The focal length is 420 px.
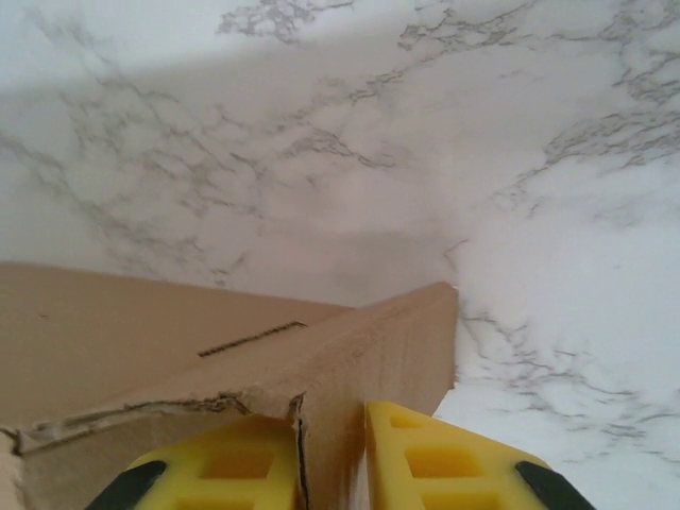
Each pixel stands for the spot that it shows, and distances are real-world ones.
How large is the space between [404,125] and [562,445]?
163mm

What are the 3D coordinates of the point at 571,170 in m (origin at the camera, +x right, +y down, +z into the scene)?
(0.098, -0.037, 0.176)

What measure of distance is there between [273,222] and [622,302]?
173 mm

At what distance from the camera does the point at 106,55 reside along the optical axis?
292mm

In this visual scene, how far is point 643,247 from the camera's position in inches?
6.55

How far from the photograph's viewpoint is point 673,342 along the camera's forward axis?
163 millimetres

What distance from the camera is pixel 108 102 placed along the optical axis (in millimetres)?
293

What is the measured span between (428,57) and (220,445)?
192 millimetres

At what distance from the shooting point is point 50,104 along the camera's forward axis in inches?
12.60

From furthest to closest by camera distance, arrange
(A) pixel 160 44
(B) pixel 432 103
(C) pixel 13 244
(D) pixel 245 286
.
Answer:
(C) pixel 13 244, (A) pixel 160 44, (D) pixel 245 286, (B) pixel 432 103

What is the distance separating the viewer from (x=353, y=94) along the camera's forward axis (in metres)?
0.216

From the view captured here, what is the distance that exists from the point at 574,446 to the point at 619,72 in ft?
0.516

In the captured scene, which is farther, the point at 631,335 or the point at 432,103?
the point at 432,103

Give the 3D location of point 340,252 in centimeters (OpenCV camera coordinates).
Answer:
(0.0, -0.3, 22.2)

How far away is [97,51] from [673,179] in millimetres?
352

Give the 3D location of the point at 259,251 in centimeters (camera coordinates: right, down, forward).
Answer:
(-4.7, -0.4, 24.4)

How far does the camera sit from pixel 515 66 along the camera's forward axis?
18.3cm

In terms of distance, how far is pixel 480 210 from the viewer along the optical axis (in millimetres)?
192

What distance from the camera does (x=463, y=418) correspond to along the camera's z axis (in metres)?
0.198

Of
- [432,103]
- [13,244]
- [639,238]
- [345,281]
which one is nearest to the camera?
[639,238]

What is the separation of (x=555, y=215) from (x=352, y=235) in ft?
0.312

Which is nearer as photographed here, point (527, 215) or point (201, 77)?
point (527, 215)

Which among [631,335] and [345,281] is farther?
[345,281]
